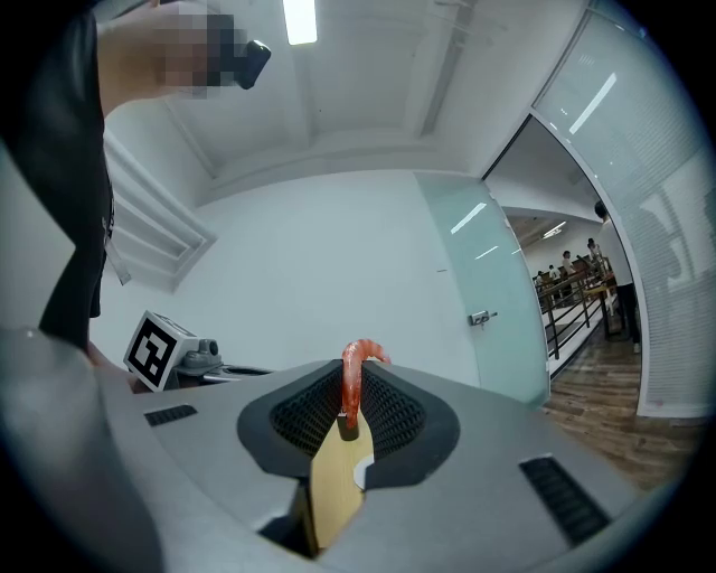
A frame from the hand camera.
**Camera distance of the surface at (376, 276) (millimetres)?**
1164

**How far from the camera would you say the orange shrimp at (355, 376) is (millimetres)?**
105

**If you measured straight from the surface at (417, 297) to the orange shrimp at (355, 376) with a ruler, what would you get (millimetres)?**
1114

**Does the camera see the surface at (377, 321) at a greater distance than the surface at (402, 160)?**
no

